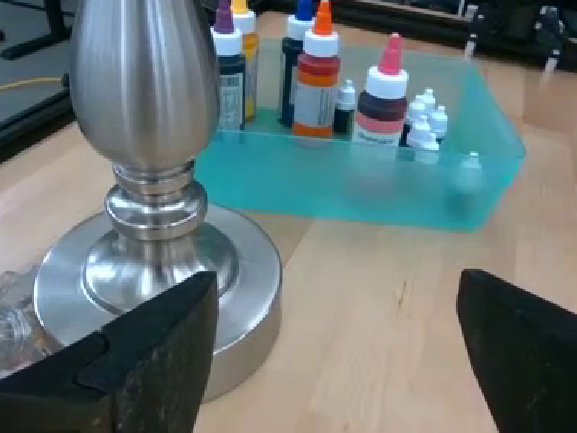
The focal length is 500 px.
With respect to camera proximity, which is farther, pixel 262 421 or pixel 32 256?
pixel 32 256

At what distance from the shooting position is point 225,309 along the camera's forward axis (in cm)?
24.4

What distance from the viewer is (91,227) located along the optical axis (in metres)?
0.280

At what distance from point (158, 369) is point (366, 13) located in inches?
30.43

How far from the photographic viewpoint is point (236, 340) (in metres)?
0.231

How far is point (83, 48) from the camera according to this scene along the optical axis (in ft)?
0.579

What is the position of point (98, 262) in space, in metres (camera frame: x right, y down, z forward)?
(-0.094, 0.023, 0.248)

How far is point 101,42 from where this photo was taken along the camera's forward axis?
0.566 ft

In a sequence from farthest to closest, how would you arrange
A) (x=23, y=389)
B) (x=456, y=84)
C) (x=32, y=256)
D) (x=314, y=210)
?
(x=456, y=84)
(x=314, y=210)
(x=32, y=256)
(x=23, y=389)

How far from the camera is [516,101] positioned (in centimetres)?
55.9

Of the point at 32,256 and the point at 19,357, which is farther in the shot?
the point at 32,256

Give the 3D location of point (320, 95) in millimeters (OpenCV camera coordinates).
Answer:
(28, -103, 420)

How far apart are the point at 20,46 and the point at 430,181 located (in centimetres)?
296.4

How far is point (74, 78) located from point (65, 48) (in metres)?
2.956

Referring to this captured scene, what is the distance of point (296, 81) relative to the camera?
43.8 cm

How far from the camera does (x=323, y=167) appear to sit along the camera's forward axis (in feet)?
1.086

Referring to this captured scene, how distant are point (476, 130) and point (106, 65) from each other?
1.004 feet

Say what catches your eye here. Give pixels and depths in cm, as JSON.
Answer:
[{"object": "tray", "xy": [357, 179], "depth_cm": 33.5}]
